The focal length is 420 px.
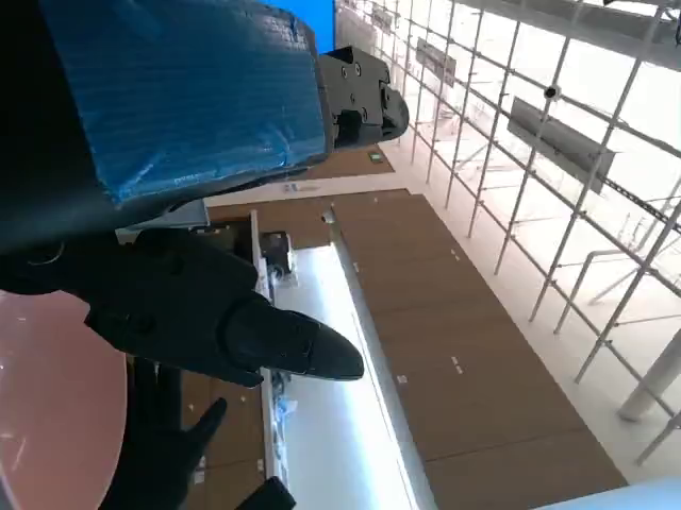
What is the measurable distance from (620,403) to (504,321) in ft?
2.858

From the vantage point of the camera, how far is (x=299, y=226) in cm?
386.0

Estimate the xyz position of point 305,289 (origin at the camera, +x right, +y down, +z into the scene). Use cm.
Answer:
(-26.8, 25.7, 338.5)

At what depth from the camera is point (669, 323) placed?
8.971ft

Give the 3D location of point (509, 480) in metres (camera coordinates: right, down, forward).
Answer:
(0.871, 1.145, 2.118)

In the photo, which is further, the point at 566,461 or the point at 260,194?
the point at 260,194

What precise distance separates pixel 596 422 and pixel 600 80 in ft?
7.888

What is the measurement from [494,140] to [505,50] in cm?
81.6

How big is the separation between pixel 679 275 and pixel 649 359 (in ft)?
1.935

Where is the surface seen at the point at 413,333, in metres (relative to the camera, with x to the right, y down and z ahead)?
(0.505, 0.513, 2.841)

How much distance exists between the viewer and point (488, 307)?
3.086 m

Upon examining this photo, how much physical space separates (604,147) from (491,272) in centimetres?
128.5

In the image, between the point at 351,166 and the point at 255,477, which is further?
the point at 351,166

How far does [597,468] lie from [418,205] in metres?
2.582

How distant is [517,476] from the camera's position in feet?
7.017

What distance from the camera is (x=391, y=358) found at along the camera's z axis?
8.814 feet

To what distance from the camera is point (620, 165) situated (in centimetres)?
295.9

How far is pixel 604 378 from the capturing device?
2.840m

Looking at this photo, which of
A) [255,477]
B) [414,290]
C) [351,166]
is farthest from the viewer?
[351,166]

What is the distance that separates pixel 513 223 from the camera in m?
3.819

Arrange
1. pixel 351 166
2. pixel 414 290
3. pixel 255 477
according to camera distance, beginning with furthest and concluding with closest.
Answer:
pixel 351 166 > pixel 414 290 > pixel 255 477

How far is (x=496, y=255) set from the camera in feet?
12.476

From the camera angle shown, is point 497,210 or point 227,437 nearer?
point 227,437
